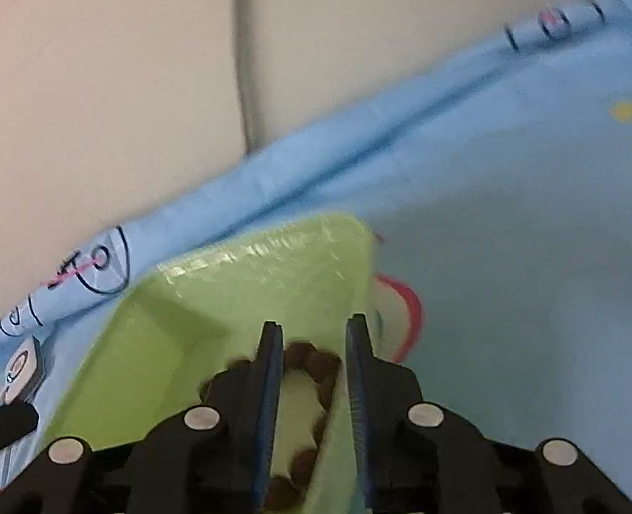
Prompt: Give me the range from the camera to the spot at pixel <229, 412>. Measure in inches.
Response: about 3.4 inches

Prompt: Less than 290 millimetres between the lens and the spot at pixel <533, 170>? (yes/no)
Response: yes

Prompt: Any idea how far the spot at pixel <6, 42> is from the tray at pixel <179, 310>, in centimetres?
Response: about 27.4 centimetres

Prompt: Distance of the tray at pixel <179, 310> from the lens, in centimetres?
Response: about 26.1 centimetres

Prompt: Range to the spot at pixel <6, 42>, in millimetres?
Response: about 271 millimetres

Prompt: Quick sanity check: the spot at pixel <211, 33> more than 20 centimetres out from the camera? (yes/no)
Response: yes

